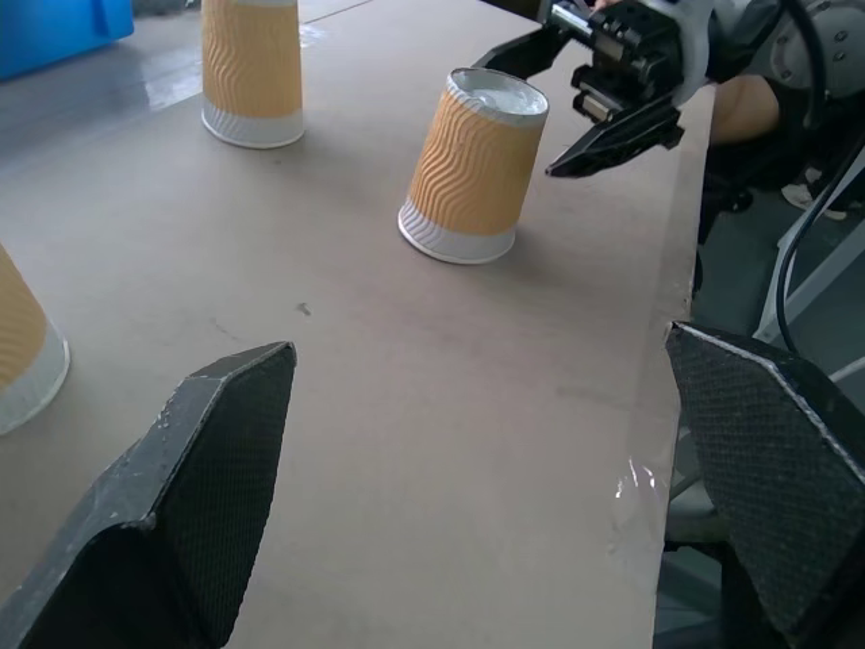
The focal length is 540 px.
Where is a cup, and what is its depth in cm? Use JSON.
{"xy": [473, 175], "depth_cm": 26.6}
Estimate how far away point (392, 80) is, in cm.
44.1
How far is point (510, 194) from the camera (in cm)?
28.0
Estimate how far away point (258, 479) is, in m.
0.08
